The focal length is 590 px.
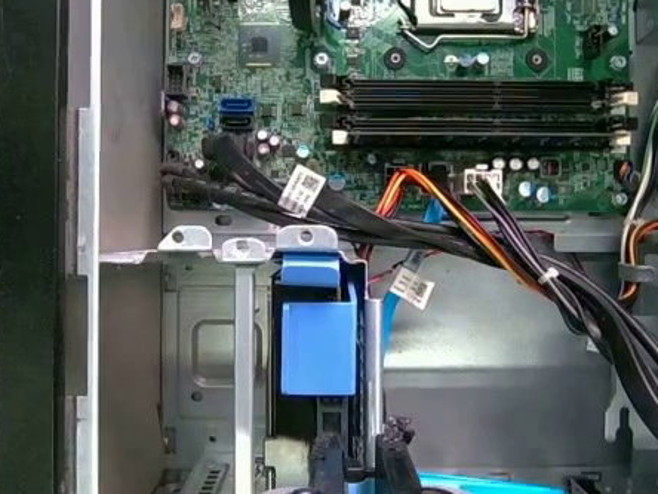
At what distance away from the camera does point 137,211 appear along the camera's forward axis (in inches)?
9.93

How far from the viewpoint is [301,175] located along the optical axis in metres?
0.23

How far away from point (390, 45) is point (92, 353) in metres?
0.22

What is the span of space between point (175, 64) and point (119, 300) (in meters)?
0.13

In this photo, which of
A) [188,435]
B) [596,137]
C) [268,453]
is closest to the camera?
[268,453]

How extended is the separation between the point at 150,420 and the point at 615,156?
274 millimetres

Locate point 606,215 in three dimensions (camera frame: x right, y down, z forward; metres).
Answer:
(0.150, -0.017, 0.315)

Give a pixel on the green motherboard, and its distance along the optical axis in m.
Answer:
(443, 45), 0.304 m

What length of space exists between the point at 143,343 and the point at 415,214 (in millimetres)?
147

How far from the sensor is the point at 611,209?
1.010 feet

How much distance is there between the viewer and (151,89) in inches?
10.82

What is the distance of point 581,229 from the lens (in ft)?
1.03

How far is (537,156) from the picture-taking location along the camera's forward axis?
302 mm

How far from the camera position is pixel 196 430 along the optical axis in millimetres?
317

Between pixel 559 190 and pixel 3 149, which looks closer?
pixel 3 149

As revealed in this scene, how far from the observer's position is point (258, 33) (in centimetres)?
30.2

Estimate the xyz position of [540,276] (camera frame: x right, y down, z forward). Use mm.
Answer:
(90, 13, 250)
